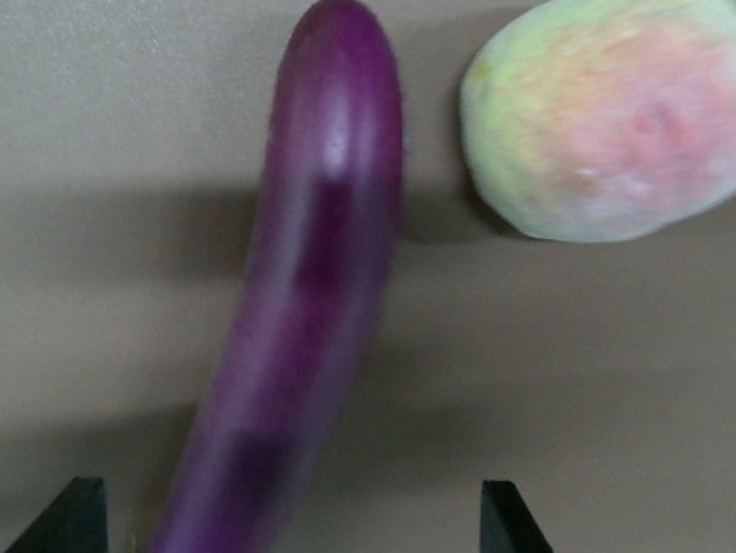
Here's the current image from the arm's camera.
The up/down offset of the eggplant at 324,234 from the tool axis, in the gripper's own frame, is 3in up.
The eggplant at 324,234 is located 3in from the end effector's fingertips.
